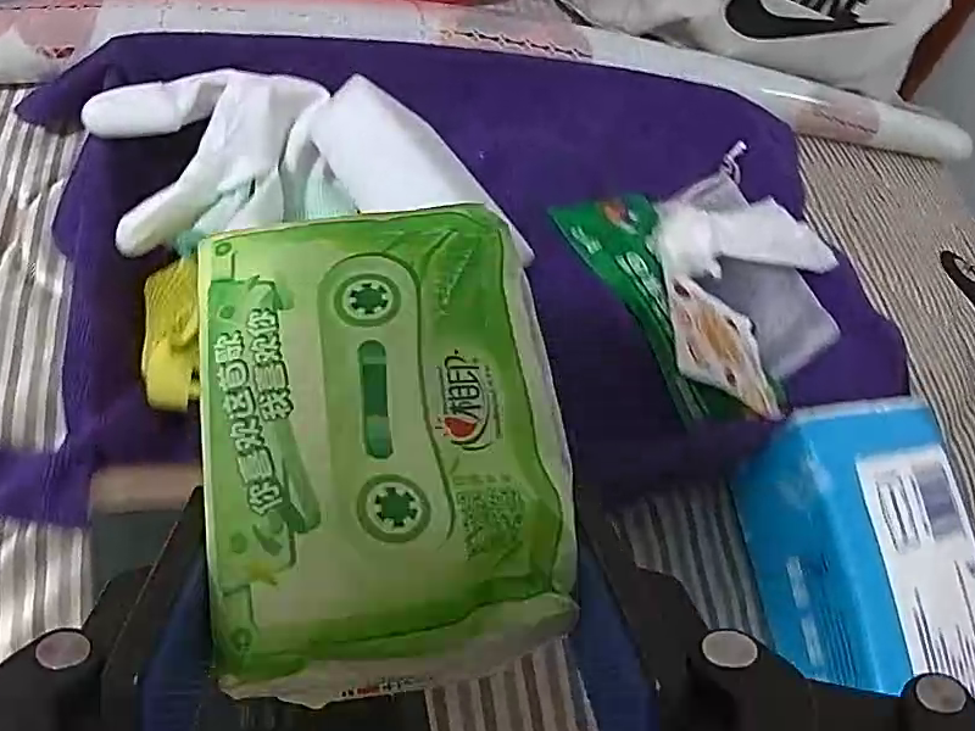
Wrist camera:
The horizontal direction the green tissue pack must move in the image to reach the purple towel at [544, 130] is right.
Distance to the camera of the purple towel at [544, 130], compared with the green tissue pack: farther.
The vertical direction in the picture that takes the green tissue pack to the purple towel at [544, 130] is up.
